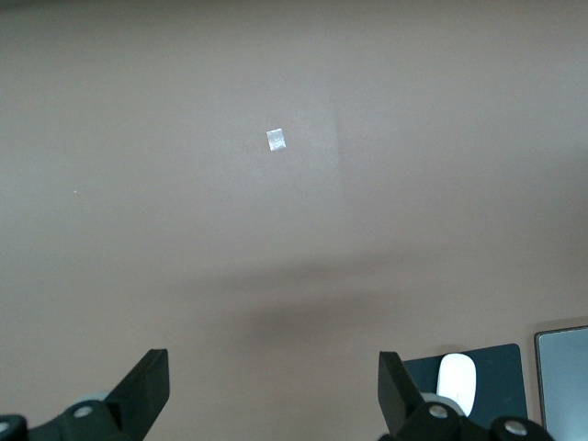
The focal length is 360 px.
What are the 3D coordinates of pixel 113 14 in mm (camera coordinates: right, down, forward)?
(-273, -313, 526)

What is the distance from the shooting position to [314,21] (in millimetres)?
528

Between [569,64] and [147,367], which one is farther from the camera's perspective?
[569,64]

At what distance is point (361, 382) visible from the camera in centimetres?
58.1

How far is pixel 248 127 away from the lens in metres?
0.543

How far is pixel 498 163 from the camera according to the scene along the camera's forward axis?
0.549 metres

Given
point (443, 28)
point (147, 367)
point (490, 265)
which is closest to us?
point (147, 367)

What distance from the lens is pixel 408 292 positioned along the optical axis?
56.7cm

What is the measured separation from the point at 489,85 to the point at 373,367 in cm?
47.6

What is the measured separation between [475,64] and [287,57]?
285 millimetres

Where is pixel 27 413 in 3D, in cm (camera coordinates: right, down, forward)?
(-44.6, 31.3, 58.5)

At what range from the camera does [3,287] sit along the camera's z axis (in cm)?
56.5

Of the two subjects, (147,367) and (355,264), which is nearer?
(147,367)

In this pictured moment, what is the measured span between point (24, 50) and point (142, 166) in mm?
243

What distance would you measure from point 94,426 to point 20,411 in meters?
0.680

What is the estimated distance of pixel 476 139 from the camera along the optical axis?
1.789 feet

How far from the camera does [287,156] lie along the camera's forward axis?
547mm

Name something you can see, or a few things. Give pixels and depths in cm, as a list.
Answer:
- mouse (456, 377): 56.3 cm
